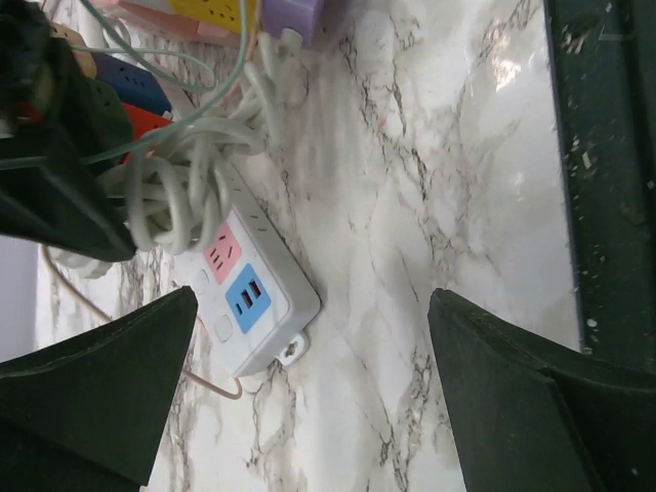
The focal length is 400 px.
Which sideways direction, left or right, would bring the gripper nearer to the yellow cube socket seen at (x=223, y=15) as the camera sees it?
a) left
b) right
Answer: a
If the image is revealed gradually from the bottom up, which of the yellow cube socket seen at (x=223, y=15) or the white power strip seen at (x=256, y=296) appears first?
a) the yellow cube socket
b) the white power strip
Answer: b
